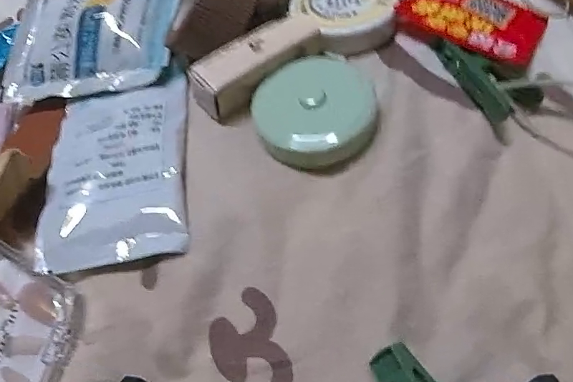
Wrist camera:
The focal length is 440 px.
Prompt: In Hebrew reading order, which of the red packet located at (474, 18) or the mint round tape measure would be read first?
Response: the red packet

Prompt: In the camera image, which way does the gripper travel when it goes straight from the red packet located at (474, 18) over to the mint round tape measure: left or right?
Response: left

